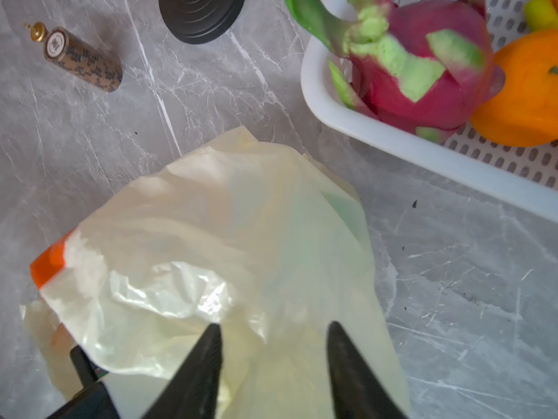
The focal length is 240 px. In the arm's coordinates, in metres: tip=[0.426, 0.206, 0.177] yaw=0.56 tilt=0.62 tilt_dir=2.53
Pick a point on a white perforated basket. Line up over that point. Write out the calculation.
White perforated basket: pixel (423, 153)
Where the gripper would land: (314, 264)
Offset right in the image: about 0.073 m
Offset up in the image: about 0.077 m
Image right, in the arm's axes = (cos(yaw), sin(yaw)) = (cos(0.56), sin(0.56)) = (0.847, 0.531)
Image up, in the arm's axes = (-sin(yaw), cos(yaw)) = (-0.531, 0.847)
Move = offset right * image right + offset up * image up = 0.073 * (0.847, 0.531) + 0.077 * (-0.531, 0.847) = (0.021, 0.104) m
Target = tip + move = (0.426, 0.206) + (0.021, 0.104) = (0.447, 0.310) m
Length of the move = sqrt(0.021^2 + 0.104^2) = 0.106 m
Lined up before moving (within 0.02 m)? 0.106 >= 0.02, so no
